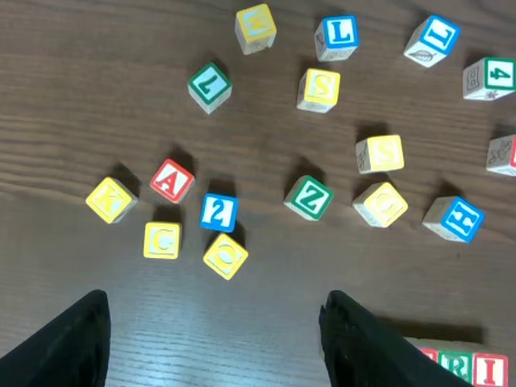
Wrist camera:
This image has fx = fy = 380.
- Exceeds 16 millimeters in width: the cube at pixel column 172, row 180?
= Yes
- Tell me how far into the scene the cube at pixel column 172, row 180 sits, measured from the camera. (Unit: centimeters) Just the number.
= 32.9
